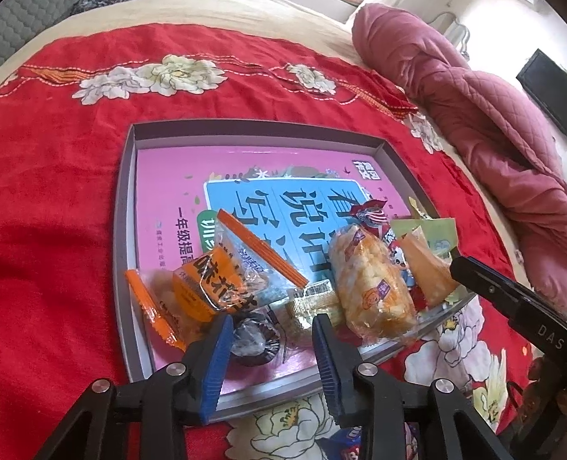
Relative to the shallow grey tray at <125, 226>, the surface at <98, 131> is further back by 4.8 cm.
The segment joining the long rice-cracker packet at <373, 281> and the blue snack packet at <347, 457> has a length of 12.0 cm.
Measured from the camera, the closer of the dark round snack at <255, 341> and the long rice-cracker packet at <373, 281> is the dark round snack.
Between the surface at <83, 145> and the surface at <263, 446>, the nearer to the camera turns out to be the surface at <263, 446>.
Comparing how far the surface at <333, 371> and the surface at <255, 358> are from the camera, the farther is the surface at <255, 358>.
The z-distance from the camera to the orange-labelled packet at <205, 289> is 12.0 cm.
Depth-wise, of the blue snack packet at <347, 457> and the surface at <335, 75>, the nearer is the blue snack packet at <347, 457>.
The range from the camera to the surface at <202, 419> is 5.8 cm.
